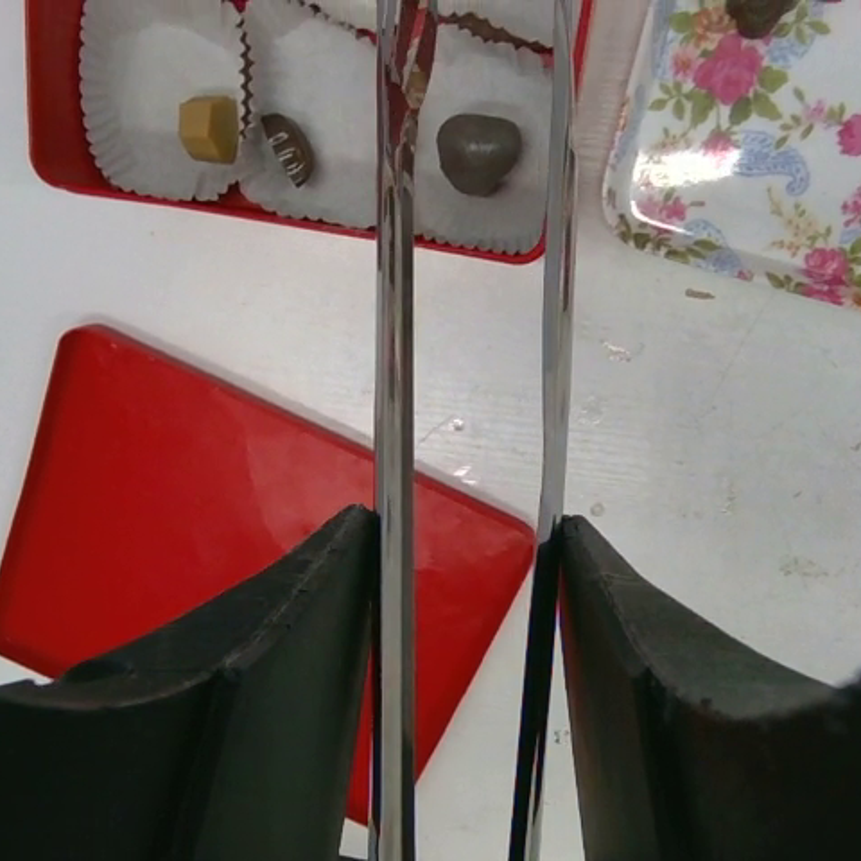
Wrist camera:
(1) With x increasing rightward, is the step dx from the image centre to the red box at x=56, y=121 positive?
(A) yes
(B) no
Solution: B
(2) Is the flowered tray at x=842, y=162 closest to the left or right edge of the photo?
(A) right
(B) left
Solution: A
